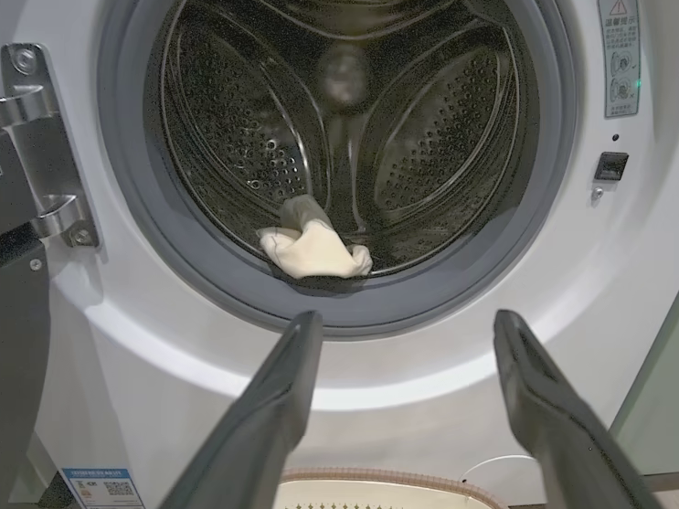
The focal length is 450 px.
[request] Which is closer to where the photo was taken from, the point at (x=291, y=11) or the point at (x=215, y=165)?
A) the point at (x=215, y=165)
B) the point at (x=291, y=11)
[reply] B)
[request] Checking: how far is the point at (x=408, y=258) from my camera right now?
A) 17 inches
B) 4 inches
C) 8 inches
[reply] A)
[request] How far into the scene is the point at (x=664, y=316), counting from the camera?
A) 15 inches
B) 6 inches
C) 9 inches
[reply] A)
